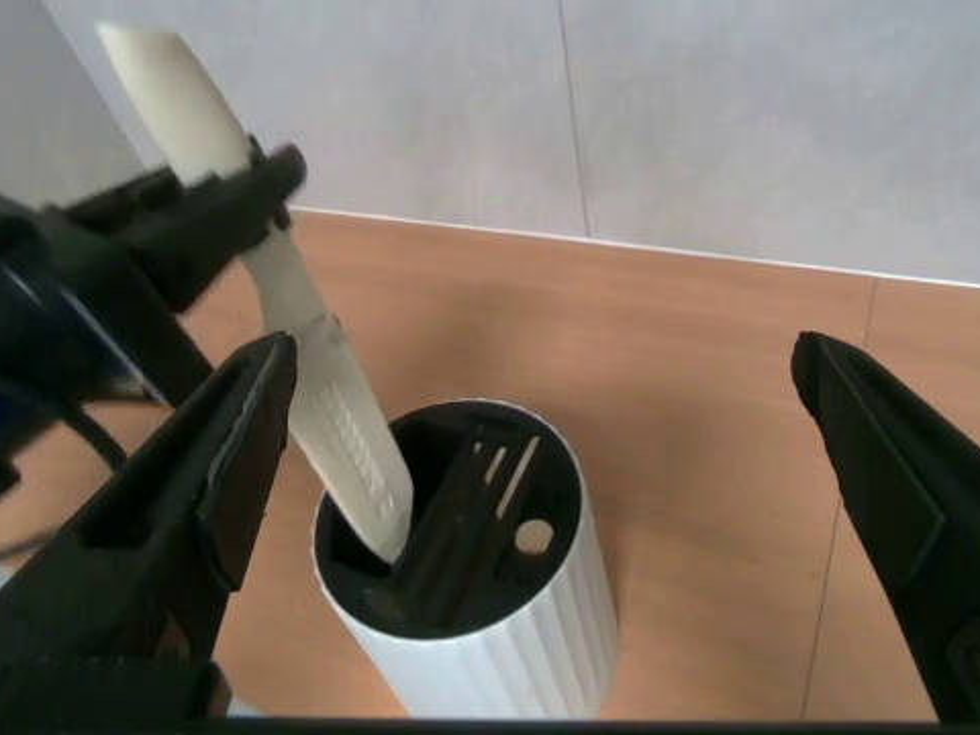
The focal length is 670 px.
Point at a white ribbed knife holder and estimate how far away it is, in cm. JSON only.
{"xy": [482, 621], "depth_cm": 30.5}
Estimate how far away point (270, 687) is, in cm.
50.7
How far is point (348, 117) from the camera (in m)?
0.845
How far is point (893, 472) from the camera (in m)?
0.094
